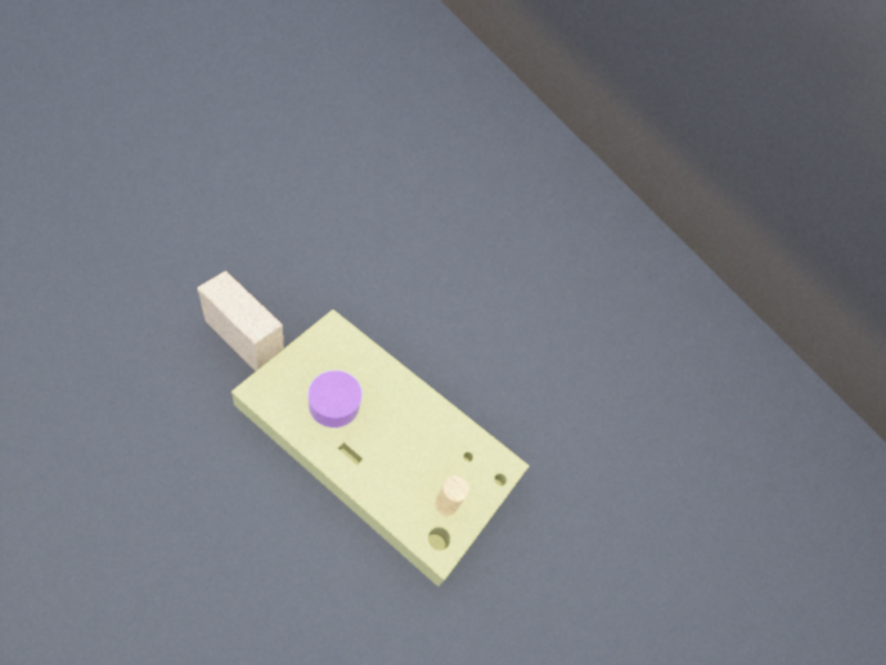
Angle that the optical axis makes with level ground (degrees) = 55 degrees
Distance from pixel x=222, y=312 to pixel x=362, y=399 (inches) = 5.0in
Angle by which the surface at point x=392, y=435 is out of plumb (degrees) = 90 degrees
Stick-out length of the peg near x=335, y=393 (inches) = 0.7in
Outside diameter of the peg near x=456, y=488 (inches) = 0.7in
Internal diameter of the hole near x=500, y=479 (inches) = 0.4in
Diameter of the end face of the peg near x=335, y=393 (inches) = 1.6in
